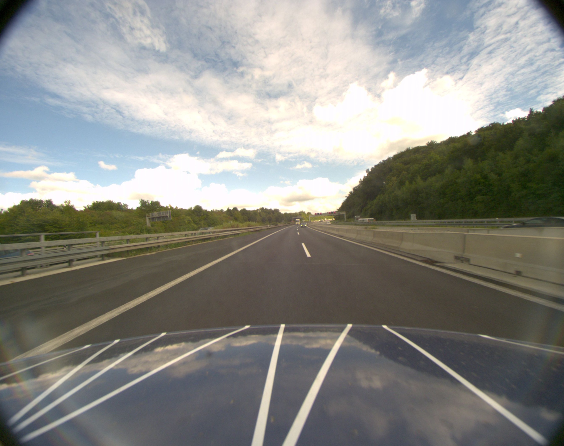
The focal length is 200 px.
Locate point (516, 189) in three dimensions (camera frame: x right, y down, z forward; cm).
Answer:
(3943, -607, 3352)

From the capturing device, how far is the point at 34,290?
5.47 meters

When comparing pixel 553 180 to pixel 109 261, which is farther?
pixel 553 180

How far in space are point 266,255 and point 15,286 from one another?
8.15m

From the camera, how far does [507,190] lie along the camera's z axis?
36170 mm

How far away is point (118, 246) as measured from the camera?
10.4 m

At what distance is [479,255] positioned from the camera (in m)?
5.61

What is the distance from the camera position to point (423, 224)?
32.3m

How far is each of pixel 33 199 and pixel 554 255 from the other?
221ft

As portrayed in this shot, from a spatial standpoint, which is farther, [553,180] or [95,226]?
[95,226]

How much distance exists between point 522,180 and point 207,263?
171 ft

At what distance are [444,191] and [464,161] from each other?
9046mm

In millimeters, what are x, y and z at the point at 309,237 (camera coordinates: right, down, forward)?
(2806, 1317, 20750)

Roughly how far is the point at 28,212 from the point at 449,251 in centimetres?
3557

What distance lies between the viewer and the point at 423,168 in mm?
70442

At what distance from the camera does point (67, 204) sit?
48189 mm

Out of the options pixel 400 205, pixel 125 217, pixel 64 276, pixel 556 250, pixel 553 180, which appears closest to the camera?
pixel 556 250

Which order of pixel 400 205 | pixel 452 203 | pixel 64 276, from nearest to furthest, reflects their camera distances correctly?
pixel 64 276
pixel 452 203
pixel 400 205

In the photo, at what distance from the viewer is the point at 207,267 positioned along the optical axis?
25.6 ft

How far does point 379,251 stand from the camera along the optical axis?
34.3 ft

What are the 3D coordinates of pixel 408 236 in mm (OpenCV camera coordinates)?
(5760, 516, 9096)

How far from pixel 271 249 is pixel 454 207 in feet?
181

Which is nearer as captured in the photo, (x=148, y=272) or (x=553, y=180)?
(x=148, y=272)
